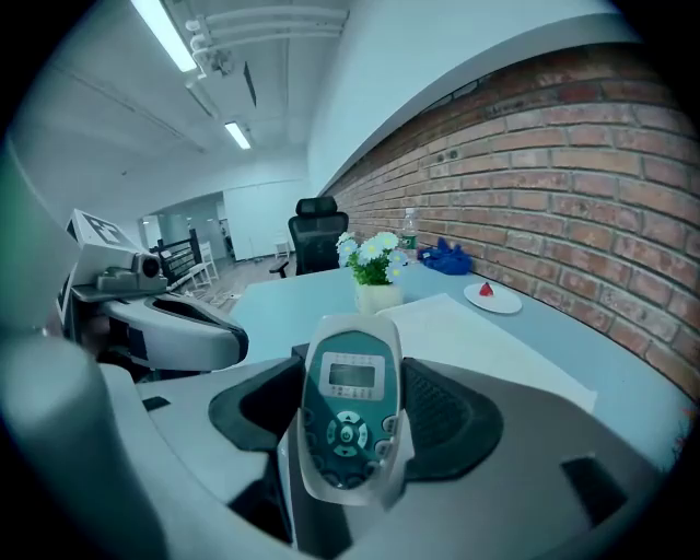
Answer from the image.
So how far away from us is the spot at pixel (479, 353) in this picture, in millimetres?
142

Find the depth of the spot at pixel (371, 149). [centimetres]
101.8

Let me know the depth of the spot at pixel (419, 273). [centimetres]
57.2

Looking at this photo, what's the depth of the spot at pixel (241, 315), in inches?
15.4

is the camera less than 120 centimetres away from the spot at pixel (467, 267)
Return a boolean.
True

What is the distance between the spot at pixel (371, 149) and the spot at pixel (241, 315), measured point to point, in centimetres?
129.1

